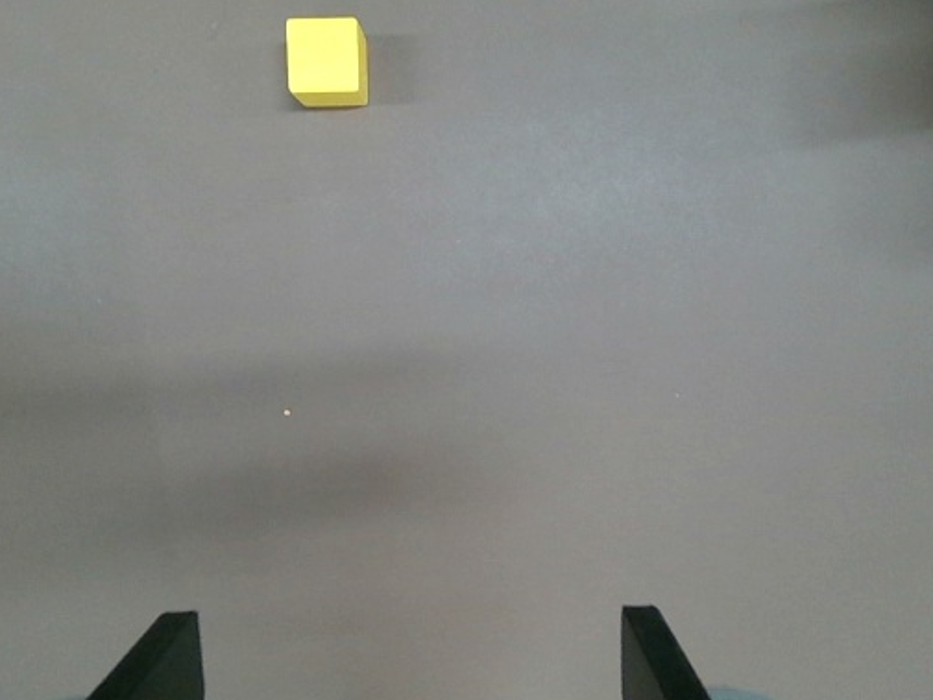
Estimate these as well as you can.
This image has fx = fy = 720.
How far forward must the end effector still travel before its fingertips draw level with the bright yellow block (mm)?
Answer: About 345 mm.
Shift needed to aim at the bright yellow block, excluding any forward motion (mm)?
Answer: 75 mm to the left, 234 mm up.
